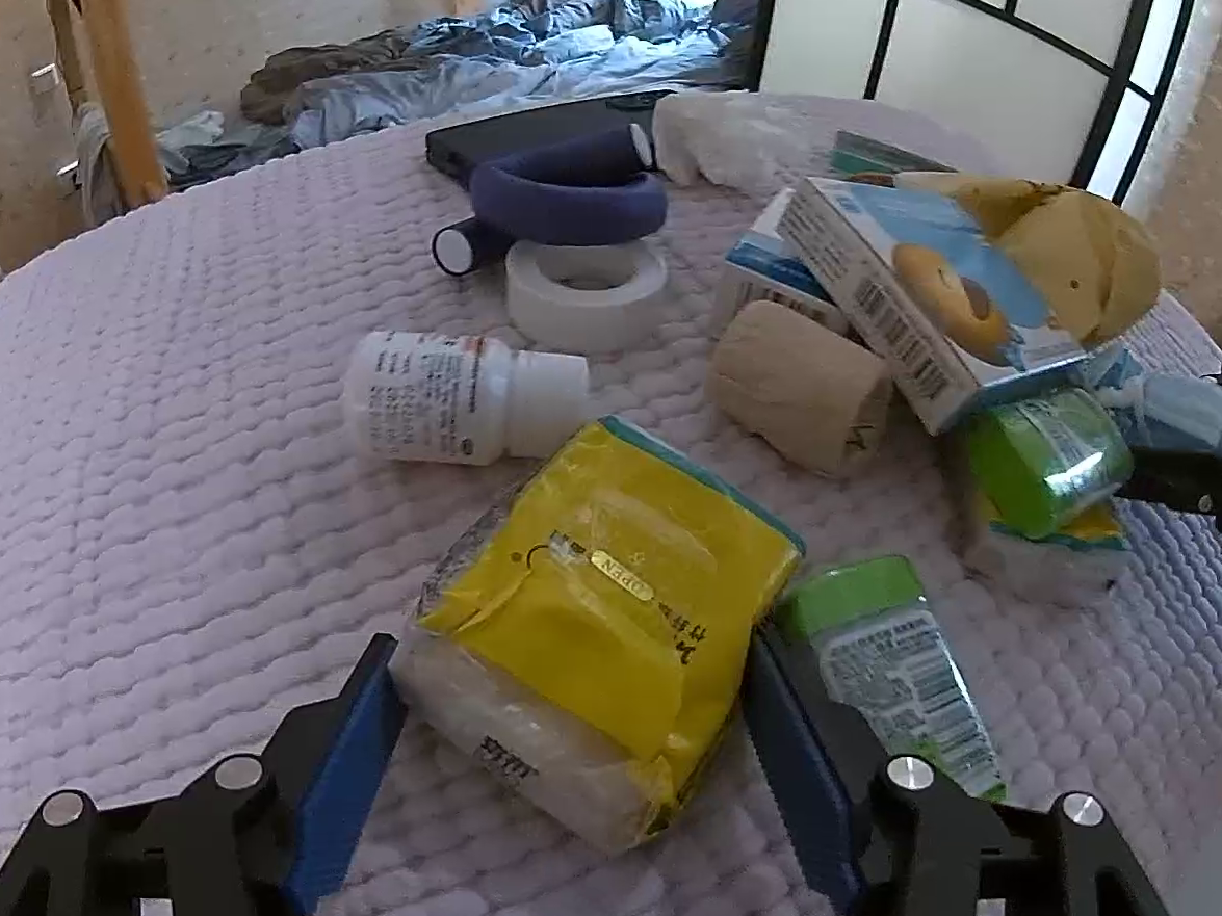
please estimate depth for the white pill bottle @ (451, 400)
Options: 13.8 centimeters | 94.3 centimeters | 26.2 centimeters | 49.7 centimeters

13.8 centimeters

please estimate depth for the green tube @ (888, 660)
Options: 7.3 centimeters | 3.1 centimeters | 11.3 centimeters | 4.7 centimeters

11.3 centimeters

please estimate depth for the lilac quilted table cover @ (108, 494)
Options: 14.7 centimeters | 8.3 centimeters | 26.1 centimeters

14.7 centimeters

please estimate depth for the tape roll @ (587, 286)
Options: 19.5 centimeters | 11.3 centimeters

19.5 centimeters

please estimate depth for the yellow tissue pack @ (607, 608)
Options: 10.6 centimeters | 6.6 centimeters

10.6 centimeters

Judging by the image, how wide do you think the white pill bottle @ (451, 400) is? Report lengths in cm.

2.9 centimeters

